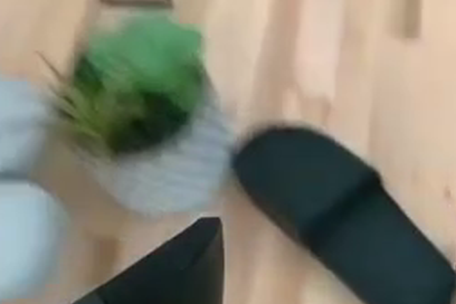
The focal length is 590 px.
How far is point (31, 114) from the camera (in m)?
0.422
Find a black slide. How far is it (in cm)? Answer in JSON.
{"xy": [306, 180], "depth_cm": 51.0}
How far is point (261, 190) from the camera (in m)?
0.527
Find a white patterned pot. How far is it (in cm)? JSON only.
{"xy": [161, 180], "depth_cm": 48.9}
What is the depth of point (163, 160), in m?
0.466
